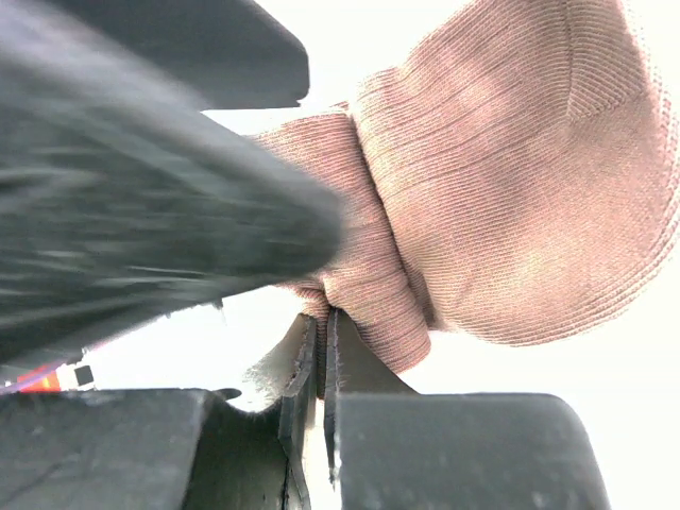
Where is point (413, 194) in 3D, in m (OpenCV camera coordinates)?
(0.019, -0.017, 0.113)

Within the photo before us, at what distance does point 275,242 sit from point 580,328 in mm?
67

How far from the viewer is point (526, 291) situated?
94mm

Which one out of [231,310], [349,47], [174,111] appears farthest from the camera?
[231,310]

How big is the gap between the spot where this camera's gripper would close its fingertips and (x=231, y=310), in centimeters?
10.9

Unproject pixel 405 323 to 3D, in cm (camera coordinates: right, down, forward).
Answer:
(1.9, 2.0, 12.9)

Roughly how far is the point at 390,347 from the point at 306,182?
78 millimetres

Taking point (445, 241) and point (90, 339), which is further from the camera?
point (445, 241)

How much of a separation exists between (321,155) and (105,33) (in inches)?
2.33

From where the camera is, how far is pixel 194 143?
5.3cm

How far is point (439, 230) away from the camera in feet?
0.360

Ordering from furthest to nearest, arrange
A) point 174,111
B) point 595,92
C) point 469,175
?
1. point 469,175
2. point 595,92
3. point 174,111

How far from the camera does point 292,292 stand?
0.134 meters

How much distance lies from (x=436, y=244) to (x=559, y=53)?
5.1 centimetres

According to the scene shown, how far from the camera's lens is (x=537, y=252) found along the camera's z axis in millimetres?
95

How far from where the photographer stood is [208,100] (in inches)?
3.81

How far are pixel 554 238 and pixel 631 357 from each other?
0.111ft

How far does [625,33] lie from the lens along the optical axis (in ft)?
0.264

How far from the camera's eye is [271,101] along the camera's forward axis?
101 mm

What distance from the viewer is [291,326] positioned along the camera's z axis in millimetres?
119

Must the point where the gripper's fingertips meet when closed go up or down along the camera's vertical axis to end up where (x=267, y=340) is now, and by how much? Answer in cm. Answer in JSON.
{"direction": "down", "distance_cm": 2.3}

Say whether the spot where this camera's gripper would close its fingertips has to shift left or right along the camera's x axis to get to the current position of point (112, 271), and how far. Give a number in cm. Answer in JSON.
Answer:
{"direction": "left", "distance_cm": 2.8}

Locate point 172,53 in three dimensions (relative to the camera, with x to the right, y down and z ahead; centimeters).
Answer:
(-3.6, -4.3, 8.7)

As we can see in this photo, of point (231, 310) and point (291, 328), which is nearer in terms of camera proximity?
point (291, 328)

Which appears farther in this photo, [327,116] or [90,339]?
[327,116]

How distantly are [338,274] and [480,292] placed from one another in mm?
42

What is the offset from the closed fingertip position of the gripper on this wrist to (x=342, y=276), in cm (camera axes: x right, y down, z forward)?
(0.5, -1.4, -2.3)
